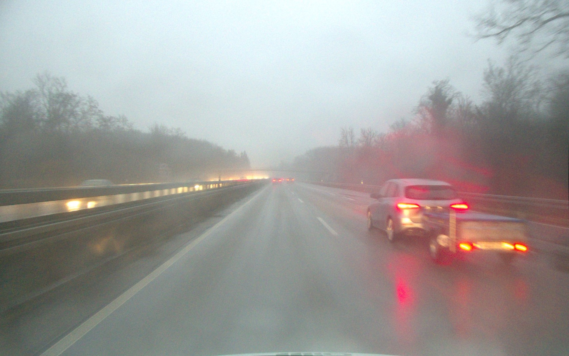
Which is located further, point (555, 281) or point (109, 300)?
point (555, 281)

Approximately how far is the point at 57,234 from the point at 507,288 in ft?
22.6

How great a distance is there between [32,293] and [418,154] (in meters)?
7.51

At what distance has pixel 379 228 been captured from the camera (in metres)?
13.5

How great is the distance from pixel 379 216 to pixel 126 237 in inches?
270

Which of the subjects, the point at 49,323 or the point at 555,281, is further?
the point at 555,281

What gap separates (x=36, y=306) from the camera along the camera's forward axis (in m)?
5.57

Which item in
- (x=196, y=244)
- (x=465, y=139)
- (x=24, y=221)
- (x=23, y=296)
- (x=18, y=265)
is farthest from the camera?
(x=196, y=244)

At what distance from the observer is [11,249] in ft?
21.0

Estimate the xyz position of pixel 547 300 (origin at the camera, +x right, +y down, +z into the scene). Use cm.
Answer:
(375, 174, 695)

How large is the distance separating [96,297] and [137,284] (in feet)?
2.98

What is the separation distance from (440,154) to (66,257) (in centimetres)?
735

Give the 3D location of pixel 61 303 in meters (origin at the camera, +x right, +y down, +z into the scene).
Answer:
(-2.80, 1.51, 5.89)

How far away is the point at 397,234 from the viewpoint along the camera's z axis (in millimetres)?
10236

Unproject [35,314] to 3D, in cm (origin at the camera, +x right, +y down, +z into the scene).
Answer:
(-288, 151, 543)

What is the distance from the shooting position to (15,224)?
7.97 m

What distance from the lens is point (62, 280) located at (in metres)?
6.57

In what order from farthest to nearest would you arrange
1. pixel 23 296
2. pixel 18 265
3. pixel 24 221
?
pixel 24 221, pixel 18 265, pixel 23 296

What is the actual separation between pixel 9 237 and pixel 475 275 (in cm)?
657

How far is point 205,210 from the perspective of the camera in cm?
1809

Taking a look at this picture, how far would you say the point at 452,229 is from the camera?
10029 millimetres

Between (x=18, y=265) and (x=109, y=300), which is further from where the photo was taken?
(x=18, y=265)

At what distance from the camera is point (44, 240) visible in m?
7.10
